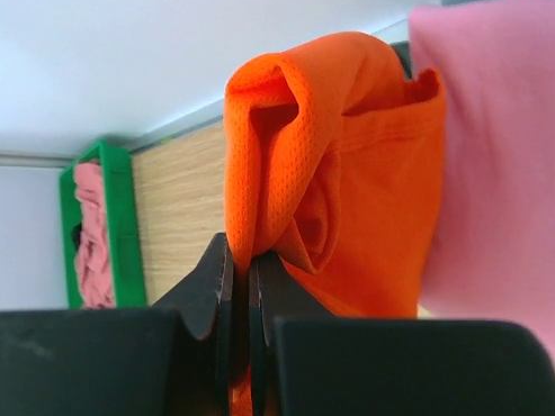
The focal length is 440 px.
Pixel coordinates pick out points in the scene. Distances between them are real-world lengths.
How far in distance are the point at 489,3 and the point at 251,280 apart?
22.9 centimetres

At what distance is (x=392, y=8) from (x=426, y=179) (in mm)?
235

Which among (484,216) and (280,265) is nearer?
(280,265)

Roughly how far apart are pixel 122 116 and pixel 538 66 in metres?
0.59

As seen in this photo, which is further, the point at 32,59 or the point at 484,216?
the point at 32,59

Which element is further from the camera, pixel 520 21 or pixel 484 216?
pixel 484 216

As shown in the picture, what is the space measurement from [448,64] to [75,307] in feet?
2.95

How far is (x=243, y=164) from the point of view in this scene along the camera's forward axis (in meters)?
0.11

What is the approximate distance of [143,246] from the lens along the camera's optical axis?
786 mm

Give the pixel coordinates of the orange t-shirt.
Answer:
(341, 173)

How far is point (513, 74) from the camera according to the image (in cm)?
23.4

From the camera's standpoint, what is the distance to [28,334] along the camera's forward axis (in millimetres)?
32

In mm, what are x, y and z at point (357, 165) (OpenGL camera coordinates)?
(34, 18, -190)

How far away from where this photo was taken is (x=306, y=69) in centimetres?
11.2

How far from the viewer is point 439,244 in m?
0.27

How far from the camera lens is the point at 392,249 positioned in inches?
8.18

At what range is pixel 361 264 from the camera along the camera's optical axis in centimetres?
18.7

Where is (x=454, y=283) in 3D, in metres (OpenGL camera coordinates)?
(0.106, -0.045, -0.273)
